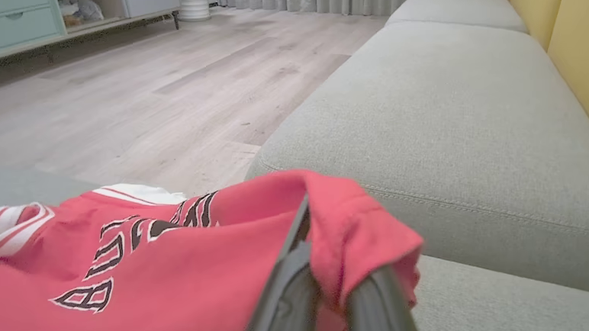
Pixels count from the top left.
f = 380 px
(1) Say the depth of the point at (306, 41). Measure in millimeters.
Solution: That's 2591 mm.
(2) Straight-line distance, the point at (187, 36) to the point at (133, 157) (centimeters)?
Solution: I'd say 174 cm.
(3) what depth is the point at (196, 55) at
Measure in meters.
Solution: Looks like 2.33 m.
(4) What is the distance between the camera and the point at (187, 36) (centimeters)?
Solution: 276 cm.
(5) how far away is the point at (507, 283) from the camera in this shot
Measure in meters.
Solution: 0.32 m or so.
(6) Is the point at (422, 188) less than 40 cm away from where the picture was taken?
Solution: no
